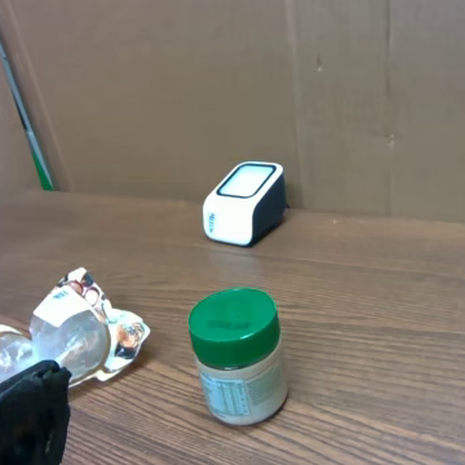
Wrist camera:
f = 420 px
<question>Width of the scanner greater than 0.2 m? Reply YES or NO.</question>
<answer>NO</answer>
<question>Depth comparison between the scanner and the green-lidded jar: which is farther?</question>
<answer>The scanner</answer>
